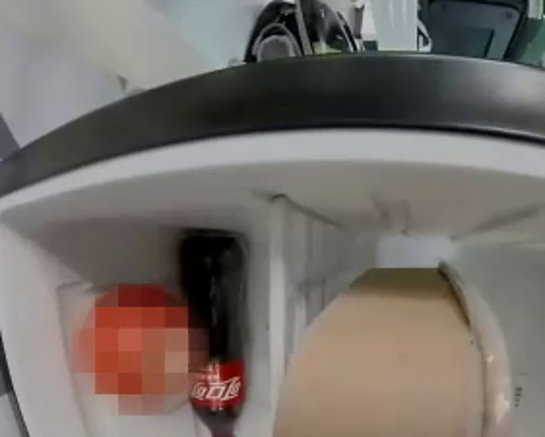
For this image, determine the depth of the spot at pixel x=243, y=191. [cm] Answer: 11.7 cm
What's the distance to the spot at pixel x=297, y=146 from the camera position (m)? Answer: 0.077 m
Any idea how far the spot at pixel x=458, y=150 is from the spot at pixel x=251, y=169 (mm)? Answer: 55 mm
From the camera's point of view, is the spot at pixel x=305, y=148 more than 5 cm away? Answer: Yes
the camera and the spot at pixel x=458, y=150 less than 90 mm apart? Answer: Yes
